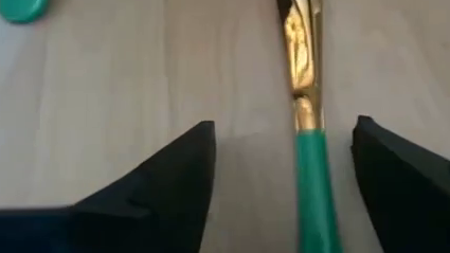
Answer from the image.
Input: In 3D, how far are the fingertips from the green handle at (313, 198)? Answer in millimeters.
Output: ~20 millimeters
